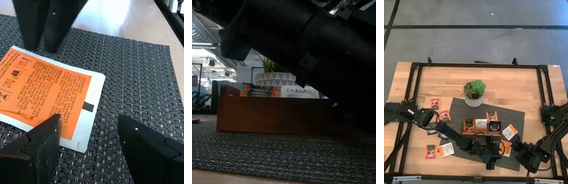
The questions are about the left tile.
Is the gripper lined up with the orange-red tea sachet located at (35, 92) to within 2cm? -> no
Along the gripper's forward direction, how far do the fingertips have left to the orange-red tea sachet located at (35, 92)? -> About 27mm along the axis.
